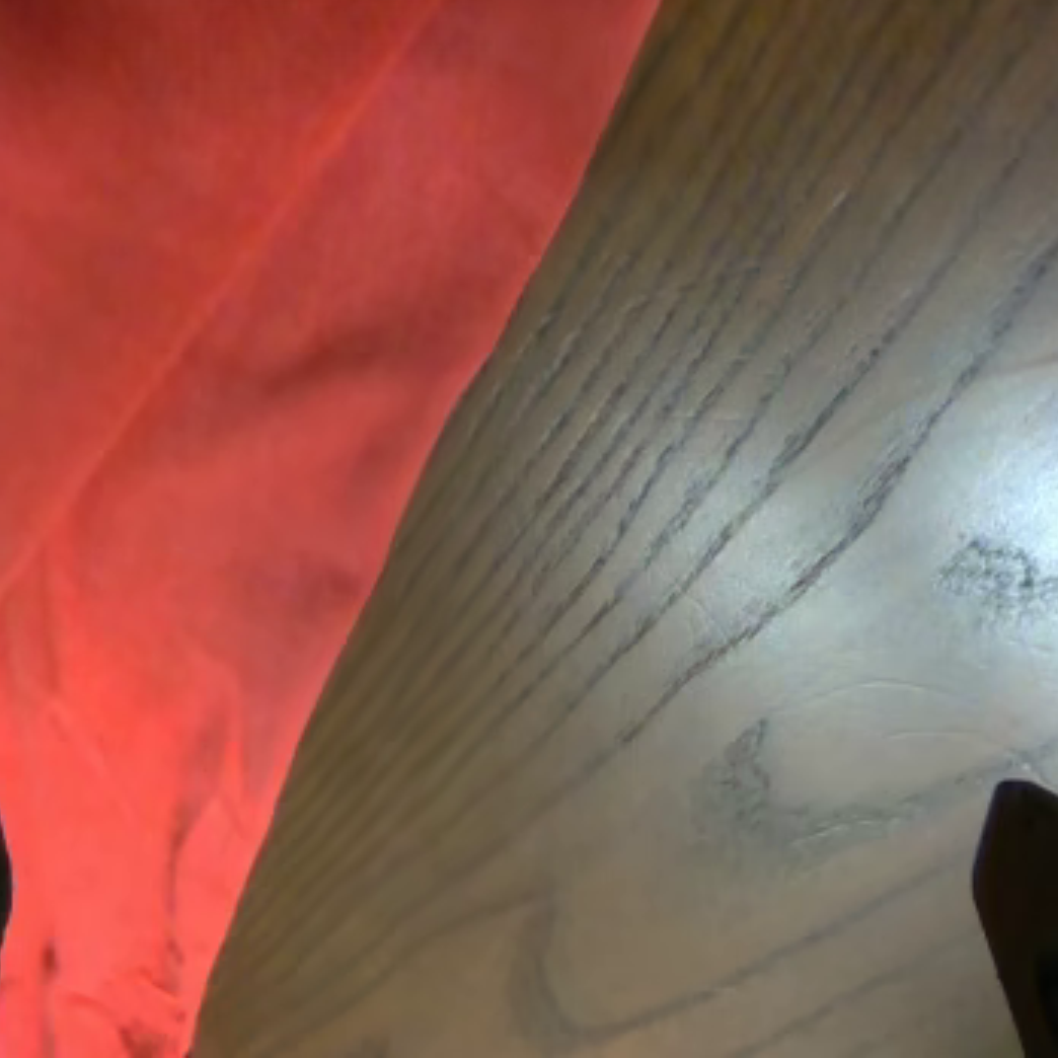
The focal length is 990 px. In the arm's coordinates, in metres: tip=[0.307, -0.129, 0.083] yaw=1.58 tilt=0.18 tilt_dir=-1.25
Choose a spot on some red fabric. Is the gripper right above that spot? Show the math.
Red fabric: pixel (28, 250)
Where the gripper would land: (578, 457)
Error right in the image ≈ -0.102 m
Error up in the image ≈ 0.032 m
Image right, in the arm's axes = (cos(yaw), sin(yaw)) = (cos(1.58), sin(1.58)) = (-0.009, 1.000)
Image up, in the arm's axes = (-sin(yaw), cos(yaw)) = (-1.000, -0.009)
Move = error right * image right + error up * image up = -0.102 * (-0.009, 1.000) + 0.032 * (-1.000, -0.009) = (-0.031, -0.102) m
Target = tip + move = (0.307, -0.129) + (-0.031, -0.102) = (0.276, -0.231) m
Distance to move = sqrt((-0.031)^2 + (-0.102)^2) = 0.107 m
Lined up (within 0.02 m)? 0.107 >= 0.02, so no
